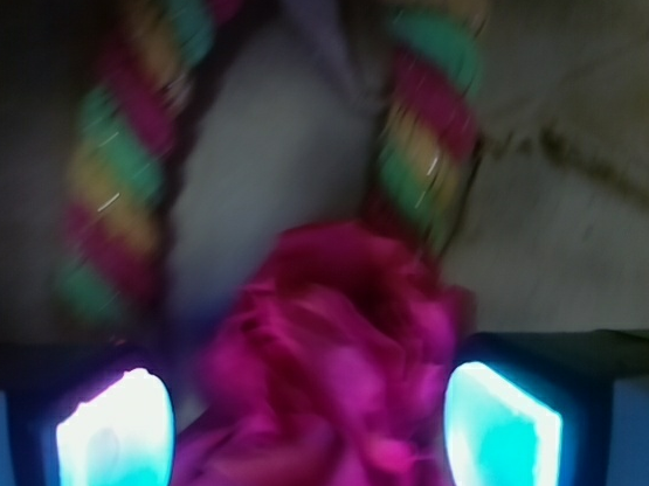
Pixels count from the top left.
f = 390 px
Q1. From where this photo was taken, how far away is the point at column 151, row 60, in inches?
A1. 2.6 in

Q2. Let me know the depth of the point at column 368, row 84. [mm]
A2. 87 mm

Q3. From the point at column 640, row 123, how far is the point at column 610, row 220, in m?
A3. 0.027 m

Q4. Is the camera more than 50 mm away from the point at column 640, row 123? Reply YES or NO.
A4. YES

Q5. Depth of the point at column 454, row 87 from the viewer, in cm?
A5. 7.5 cm

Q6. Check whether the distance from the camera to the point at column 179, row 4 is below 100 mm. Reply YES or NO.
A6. YES

